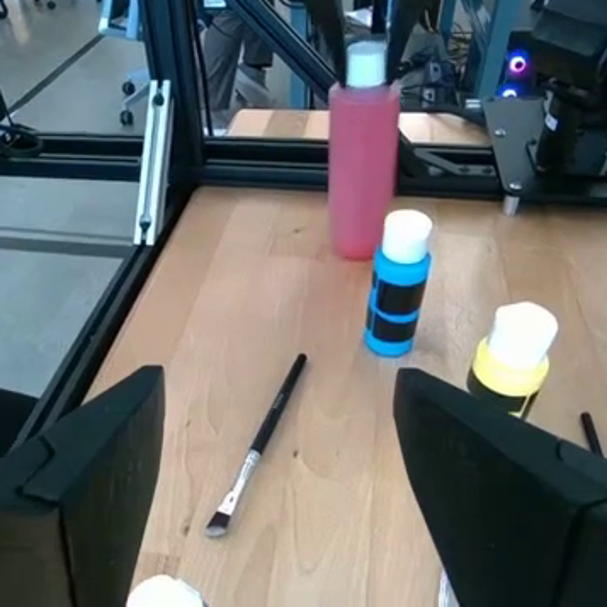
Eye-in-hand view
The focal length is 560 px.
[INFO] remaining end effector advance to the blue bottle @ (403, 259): 22cm
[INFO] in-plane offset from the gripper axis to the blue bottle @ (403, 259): Right by 9cm; down by 4cm
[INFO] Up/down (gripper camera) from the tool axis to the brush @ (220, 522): Down
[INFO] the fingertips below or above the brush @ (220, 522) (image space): Above
